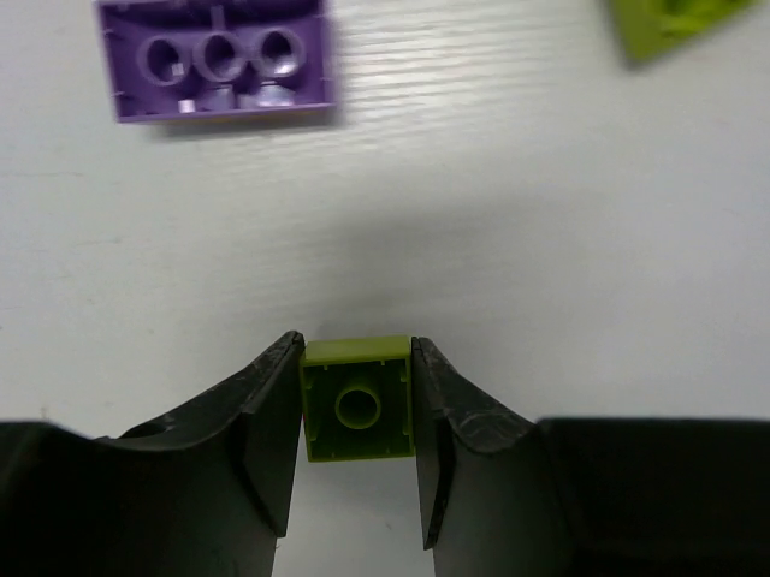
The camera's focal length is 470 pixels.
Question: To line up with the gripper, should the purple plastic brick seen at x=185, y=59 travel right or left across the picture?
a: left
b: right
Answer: b: right

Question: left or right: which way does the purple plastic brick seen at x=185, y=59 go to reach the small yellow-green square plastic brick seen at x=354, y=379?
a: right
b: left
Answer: a: right

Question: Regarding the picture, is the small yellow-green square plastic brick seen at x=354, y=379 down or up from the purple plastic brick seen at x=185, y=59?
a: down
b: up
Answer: a: down

